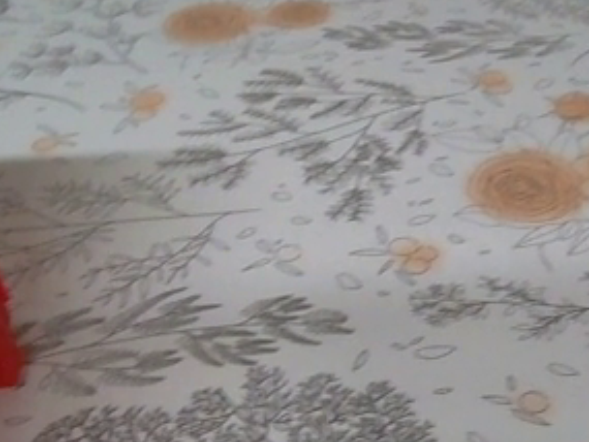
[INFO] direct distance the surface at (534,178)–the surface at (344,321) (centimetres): 9.2
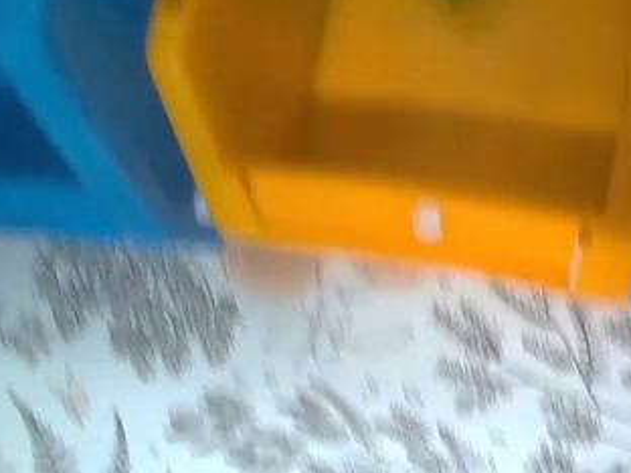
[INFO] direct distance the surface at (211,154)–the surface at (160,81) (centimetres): 2.5
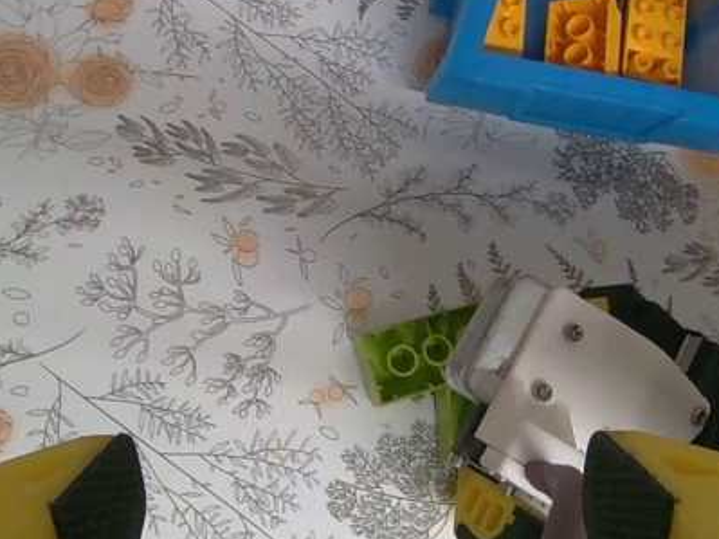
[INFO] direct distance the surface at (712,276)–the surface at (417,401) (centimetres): 16.8
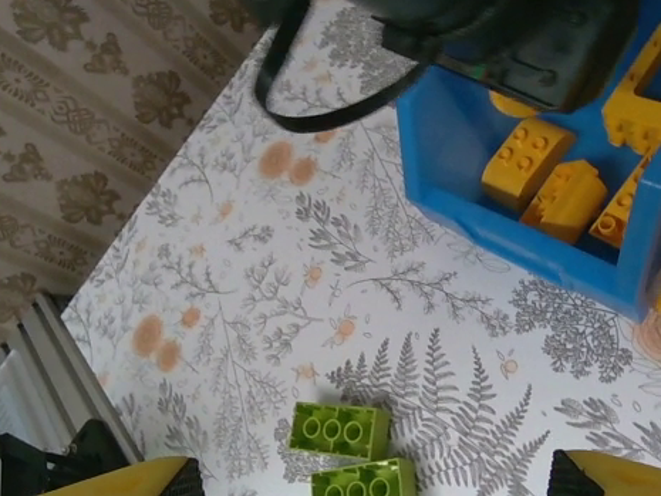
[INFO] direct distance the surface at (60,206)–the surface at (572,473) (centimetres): 65.9
